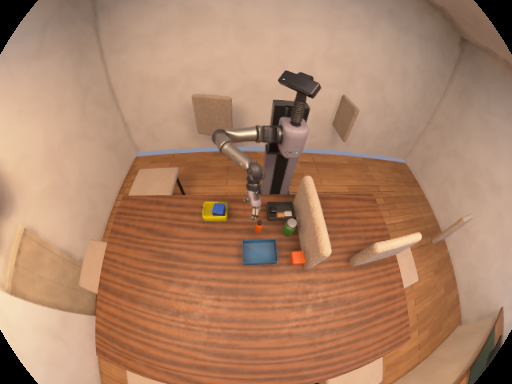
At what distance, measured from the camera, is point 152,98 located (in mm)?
1754

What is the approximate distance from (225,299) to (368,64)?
272.4cm

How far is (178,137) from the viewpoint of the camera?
7.605ft

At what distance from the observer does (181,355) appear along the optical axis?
0.54m

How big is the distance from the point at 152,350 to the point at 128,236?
710 millimetres

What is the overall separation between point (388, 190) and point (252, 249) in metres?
2.52

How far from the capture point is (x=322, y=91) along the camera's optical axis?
1.84 meters

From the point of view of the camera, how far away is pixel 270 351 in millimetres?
596

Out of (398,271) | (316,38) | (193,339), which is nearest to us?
(193,339)

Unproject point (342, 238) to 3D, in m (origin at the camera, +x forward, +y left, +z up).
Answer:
(0.979, -0.542, -0.291)

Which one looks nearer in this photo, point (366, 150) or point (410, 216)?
point (410, 216)

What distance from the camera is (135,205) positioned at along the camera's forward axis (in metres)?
1.03

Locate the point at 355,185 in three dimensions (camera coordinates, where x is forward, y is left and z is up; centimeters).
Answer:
(224.0, -143.2, 9.4)

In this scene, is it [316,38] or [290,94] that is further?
[290,94]

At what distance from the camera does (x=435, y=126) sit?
181.0 cm

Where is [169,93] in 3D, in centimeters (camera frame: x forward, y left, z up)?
(174.9, 107.3, 122.2)

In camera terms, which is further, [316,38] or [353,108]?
[353,108]

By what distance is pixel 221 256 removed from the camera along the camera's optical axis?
89.0 cm

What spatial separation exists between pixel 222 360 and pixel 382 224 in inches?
52.28

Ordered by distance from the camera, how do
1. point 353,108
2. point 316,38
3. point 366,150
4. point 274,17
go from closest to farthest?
point 274,17 → point 316,38 → point 353,108 → point 366,150

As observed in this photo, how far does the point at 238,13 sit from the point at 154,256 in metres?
2.19

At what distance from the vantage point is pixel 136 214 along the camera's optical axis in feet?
3.26

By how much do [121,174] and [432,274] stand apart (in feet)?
15.56
